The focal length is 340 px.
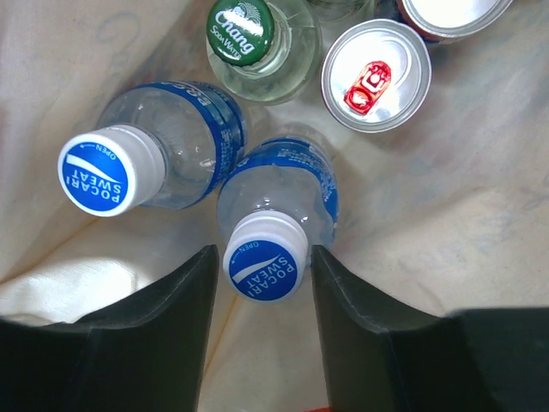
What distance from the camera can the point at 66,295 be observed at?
0.481ft

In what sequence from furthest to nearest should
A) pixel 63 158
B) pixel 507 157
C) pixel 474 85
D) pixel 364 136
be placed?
pixel 364 136 → pixel 507 157 → pixel 474 85 → pixel 63 158

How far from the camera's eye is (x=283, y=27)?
0.469ft

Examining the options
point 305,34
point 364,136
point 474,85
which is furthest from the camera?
point 364,136

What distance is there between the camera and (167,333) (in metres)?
0.082

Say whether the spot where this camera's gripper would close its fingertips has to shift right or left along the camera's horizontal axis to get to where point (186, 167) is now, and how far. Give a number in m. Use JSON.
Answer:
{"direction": "left", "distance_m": 0.033}

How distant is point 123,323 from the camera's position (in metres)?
0.068

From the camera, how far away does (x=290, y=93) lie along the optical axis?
18.7cm

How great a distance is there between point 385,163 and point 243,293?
154mm

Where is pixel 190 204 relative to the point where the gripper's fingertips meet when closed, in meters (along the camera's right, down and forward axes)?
(-0.036, -0.021, 0.015)

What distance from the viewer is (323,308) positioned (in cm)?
10.8

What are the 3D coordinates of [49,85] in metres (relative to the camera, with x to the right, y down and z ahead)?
(-0.076, -0.041, 0.111)

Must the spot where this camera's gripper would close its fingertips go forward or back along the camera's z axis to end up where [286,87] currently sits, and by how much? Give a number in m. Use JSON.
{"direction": "forward", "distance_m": 0.032}

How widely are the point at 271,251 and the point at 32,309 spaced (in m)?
0.106

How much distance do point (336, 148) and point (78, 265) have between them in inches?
8.83

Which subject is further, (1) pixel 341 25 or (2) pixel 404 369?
(1) pixel 341 25

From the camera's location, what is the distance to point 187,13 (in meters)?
0.155

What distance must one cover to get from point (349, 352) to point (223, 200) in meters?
0.105

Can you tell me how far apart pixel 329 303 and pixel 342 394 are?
0.076 ft

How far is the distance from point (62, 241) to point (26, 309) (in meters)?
0.036

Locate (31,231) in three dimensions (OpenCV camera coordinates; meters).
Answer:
(-0.106, 0.010, 0.144)

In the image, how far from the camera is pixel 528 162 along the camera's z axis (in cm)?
23.9

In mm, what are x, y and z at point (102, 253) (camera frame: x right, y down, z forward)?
(-82, 22, 158)

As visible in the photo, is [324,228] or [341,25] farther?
[341,25]

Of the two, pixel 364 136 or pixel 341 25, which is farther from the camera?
pixel 364 136

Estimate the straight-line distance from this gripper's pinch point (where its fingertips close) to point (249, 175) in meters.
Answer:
0.035

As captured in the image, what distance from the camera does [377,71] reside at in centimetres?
16.0
